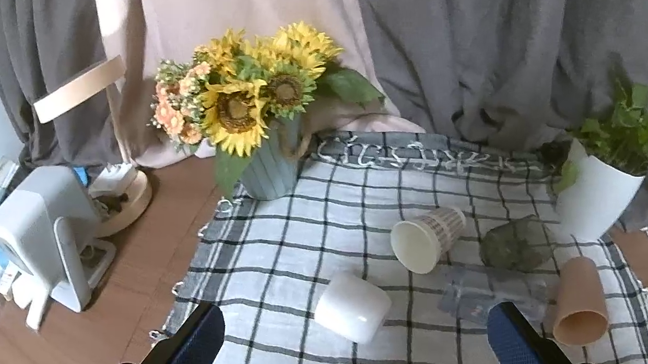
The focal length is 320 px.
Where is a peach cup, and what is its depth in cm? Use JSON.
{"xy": [582, 302], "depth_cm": 29.5}
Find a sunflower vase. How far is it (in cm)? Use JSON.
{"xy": [271, 168], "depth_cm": 48.2}
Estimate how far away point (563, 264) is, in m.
0.42
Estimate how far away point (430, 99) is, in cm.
53.3
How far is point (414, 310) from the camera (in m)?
0.38
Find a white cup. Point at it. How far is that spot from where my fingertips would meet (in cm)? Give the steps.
Where the fingertips would meet: pixel (354, 297), depth: about 13.1 cm
White cup: pixel (353, 306), depth: about 31.6 cm
Forward = object depth - fingertip depth = 31.6 - 13.1 = 18.5 cm
Right of the fingertips: about -0.1 cm
Down from the fingertips: about 5.9 cm
Distance = sqrt(forward^2 + right^2 + down^2) = sqrt(18.5^2 + (-0.1)^2 + 5.9^2) = 19.4 cm
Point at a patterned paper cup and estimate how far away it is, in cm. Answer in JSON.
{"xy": [426, 239], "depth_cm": 38.0}
